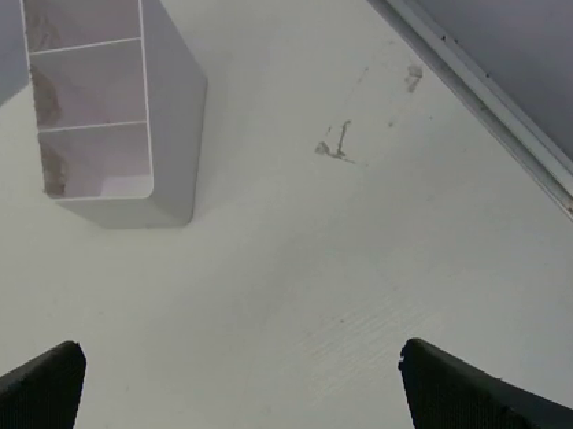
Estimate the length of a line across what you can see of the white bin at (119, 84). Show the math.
Actual size ≈ 14.1 cm
Edge pixels: (35, 106), (206, 83)
Size in pixels = sqrt((206 - 35)^2 + (106 - 83)^2) = 173 px
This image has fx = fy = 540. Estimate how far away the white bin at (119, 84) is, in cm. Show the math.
Distance from the camera = focal length * actual size / size in pixels = 540 * 14.1 / 173 = 44.0 cm
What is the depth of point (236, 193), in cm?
44.1
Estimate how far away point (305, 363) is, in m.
0.393
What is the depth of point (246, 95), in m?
0.459
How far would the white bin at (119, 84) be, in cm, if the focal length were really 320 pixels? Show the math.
Distance from the camera = focal length * actual size / size in pixels = 320 * 14.1 / 173 = 26.1 cm
